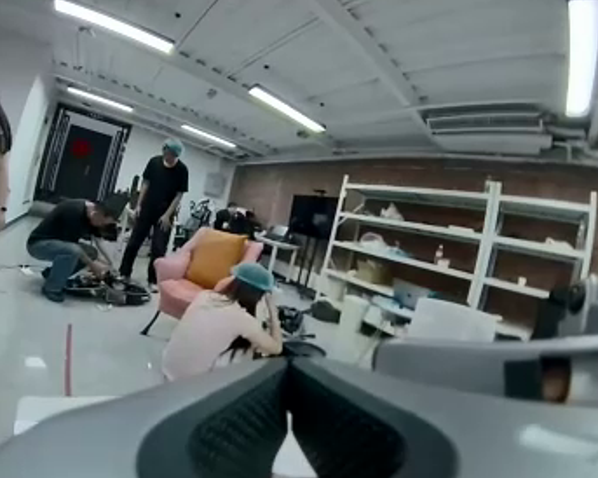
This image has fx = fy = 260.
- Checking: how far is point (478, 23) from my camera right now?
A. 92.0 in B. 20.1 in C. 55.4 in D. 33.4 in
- C
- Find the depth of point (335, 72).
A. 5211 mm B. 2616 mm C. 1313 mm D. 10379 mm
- B
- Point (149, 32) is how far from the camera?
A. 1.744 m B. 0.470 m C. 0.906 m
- A
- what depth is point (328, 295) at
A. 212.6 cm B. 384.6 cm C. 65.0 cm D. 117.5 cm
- B
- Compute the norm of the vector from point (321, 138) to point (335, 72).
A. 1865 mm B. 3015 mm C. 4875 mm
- A
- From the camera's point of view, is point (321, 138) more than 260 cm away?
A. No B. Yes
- B
